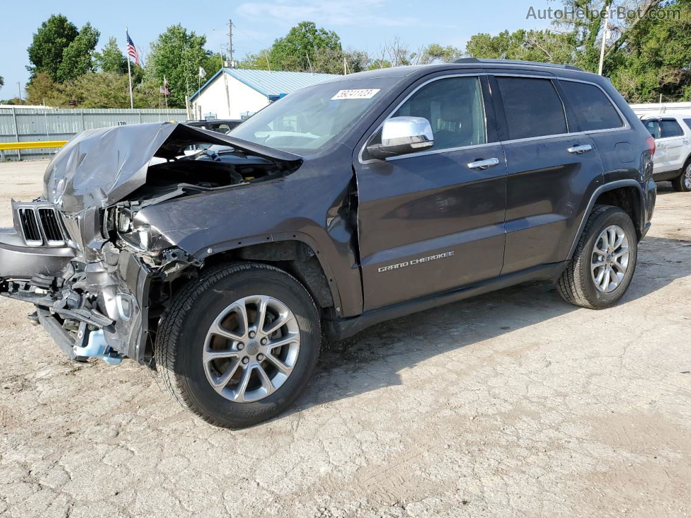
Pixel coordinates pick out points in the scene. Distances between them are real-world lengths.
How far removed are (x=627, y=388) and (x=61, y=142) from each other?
29.9 meters

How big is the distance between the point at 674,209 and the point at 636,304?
6.81m

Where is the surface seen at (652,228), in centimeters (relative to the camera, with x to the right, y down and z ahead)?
(459, -46, 897)

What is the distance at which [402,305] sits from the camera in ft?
12.5

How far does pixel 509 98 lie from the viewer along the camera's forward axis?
435cm

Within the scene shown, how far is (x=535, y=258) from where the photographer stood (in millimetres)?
4491

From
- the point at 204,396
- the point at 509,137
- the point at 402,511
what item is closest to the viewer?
the point at 402,511

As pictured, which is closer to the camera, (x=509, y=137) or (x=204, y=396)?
(x=204, y=396)

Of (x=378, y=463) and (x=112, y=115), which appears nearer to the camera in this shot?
(x=378, y=463)

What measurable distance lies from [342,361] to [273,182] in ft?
4.79

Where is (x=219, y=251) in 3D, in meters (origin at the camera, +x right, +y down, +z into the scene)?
(-0.63, -0.04, 2.96)

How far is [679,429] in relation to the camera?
3.17 metres

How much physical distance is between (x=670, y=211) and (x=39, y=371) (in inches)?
414

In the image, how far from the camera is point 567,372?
3.89 meters

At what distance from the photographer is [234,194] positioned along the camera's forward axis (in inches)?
123

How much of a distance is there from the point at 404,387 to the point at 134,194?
6.45ft

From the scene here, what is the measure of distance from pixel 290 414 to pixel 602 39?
44706 millimetres

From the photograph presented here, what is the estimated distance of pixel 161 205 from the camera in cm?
295

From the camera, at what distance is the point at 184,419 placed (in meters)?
3.34

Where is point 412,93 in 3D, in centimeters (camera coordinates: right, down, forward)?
(43, -107, 384)

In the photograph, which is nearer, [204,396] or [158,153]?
[204,396]

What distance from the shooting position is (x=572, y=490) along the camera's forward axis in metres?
2.67

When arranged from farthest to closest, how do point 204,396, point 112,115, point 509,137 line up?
point 112,115
point 509,137
point 204,396
